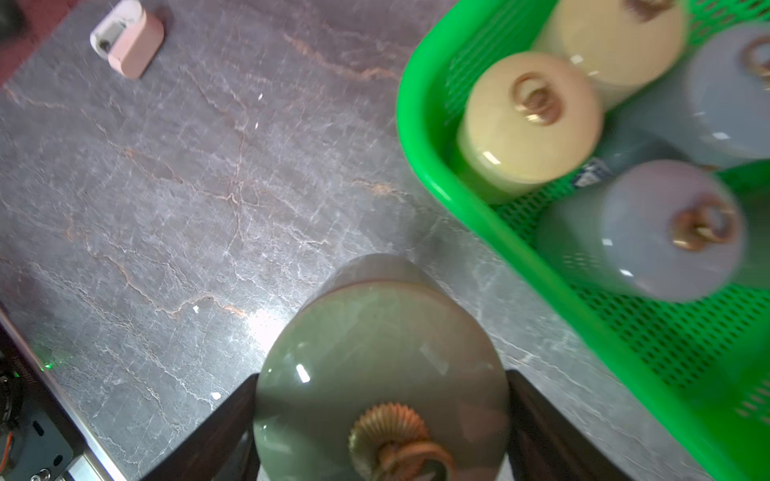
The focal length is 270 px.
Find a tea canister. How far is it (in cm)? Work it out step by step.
Location: (375, 329)
Edges: (262, 367), (503, 367)
Size in the image = 503 − 262 = 241 px
True size ≈ 7.3 cm
Distance from the camera = focal length × true size / size in the image = 270 × 7.3 / 241 = 8.2 cm
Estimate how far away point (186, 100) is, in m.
0.286
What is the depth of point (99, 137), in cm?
29.0
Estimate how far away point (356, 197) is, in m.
0.265
